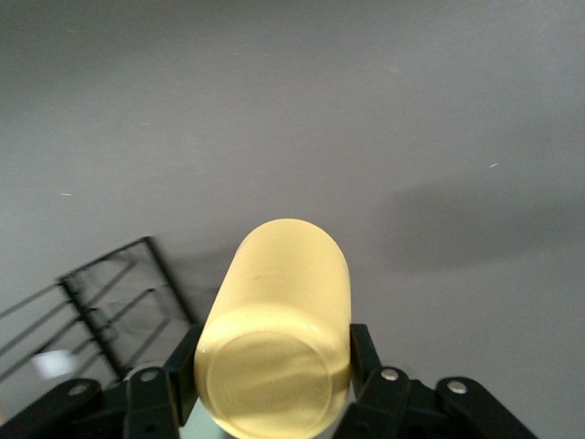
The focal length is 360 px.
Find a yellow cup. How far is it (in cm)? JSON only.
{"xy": [272, 351], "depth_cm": 12.2}
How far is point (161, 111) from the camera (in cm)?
35.2
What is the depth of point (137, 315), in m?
0.422
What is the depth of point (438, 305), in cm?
36.3
